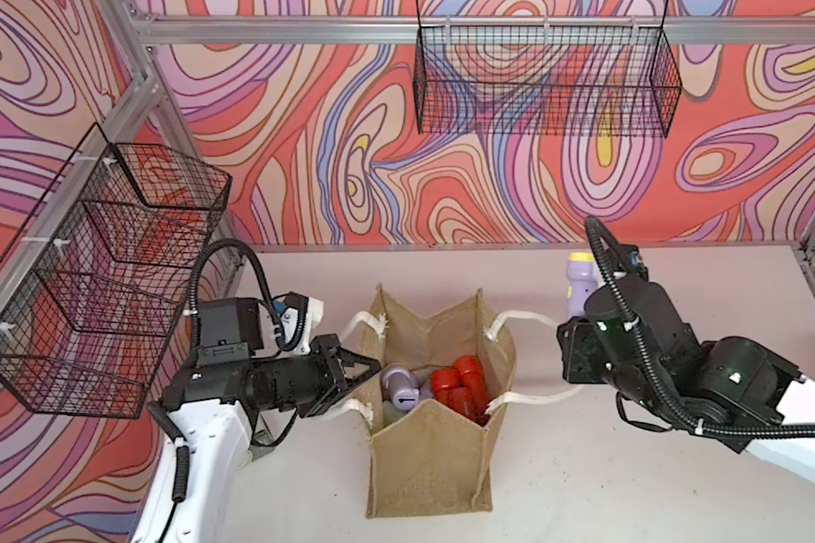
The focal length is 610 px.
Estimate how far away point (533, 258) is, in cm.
124.5
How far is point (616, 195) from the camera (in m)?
1.173
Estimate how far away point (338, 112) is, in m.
1.032
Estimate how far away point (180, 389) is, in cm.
56.3
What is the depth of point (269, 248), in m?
1.247
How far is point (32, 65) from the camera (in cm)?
73.3
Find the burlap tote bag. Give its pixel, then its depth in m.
(439, 460), 0.813 m
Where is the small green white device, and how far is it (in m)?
(252, 453), 0.915 m
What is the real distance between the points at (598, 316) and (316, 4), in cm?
69.9
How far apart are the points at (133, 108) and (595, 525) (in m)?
0.909
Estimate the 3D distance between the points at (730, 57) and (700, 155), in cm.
18.5
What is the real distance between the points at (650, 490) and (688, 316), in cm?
35.4
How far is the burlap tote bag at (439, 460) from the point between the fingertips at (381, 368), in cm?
14.8
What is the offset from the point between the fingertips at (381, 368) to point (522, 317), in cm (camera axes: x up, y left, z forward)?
6.5, -18.5, 3.6
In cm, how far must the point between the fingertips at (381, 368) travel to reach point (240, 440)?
25.2
